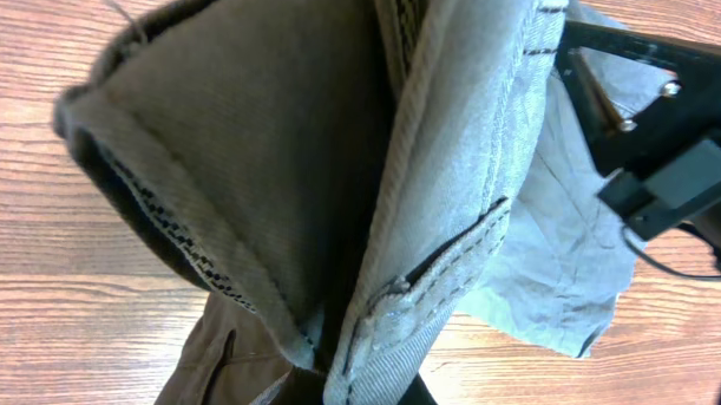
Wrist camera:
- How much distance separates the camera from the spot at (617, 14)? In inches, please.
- The camera is 13.2 inches from the spot at (617, 14).
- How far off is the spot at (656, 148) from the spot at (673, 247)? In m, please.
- It's about 0.316 metres.
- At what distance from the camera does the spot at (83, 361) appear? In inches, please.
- I'd say 11.5 inches.
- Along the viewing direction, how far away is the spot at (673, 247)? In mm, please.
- I'd estimate 402 millimetres.
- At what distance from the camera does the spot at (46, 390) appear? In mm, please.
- About 290 millimetres.
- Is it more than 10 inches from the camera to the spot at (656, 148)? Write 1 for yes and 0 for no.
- 0
